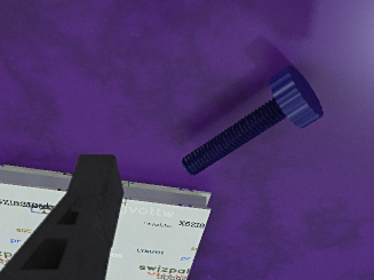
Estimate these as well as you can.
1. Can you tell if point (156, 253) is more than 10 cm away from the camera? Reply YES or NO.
YES.
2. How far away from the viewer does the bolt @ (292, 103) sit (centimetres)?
Depth: 12.0 cm.
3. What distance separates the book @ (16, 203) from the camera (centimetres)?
It's about 17.0 cm away.
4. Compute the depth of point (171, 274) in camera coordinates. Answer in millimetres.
Approximately 204 mm.
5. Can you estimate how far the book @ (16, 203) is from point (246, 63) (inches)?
approx 4.1 in
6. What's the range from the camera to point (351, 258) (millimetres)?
Maybe 208 mm.
